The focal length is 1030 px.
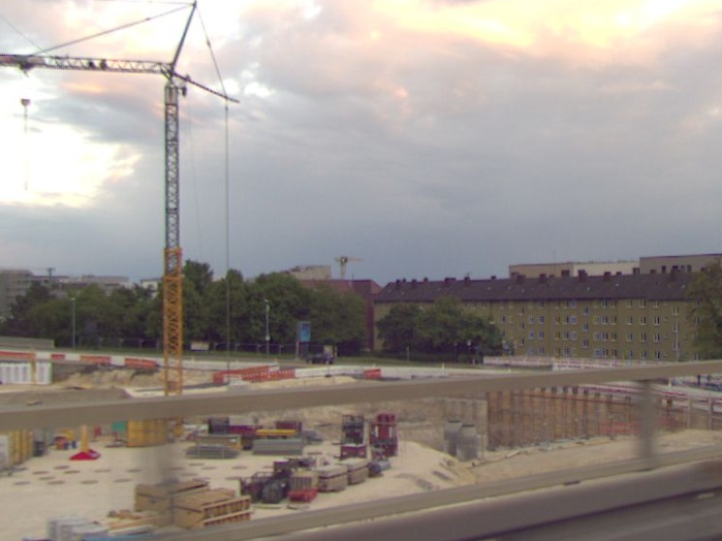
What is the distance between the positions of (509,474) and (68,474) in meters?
26.0

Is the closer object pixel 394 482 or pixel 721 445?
pixel 394 482

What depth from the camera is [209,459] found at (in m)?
60.1

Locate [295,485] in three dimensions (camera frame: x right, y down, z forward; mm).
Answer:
(-2979, 9691, 47902)

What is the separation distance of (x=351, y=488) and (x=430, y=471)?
23.5ft

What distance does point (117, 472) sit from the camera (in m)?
56.5

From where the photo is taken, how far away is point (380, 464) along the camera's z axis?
5625 centimetres

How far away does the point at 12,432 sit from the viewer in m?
58.6

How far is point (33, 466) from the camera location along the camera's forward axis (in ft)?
194

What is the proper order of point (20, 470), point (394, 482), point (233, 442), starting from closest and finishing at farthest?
point (394, 482) → point (20, 470) → point (233, 442)

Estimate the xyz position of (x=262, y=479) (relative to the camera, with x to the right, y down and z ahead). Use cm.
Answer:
(-460, 962, 4903)

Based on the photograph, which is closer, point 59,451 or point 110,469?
point 110,469

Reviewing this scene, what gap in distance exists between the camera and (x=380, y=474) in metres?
54.4

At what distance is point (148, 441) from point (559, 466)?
87.5 ft

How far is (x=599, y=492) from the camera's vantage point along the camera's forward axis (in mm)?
55639

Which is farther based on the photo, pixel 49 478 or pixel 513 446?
pixel 513 446

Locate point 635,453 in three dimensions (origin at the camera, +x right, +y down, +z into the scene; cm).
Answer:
(1908, 1225, 6999)

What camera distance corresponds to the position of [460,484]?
56.3 m

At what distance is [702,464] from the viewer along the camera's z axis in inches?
2576

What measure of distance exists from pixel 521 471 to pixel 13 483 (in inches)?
1176

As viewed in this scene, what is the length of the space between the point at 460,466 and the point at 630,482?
33.1 feet

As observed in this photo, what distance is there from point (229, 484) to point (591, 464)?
84.3 feet

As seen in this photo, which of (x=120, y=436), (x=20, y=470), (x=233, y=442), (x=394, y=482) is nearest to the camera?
(x=394, y=482)
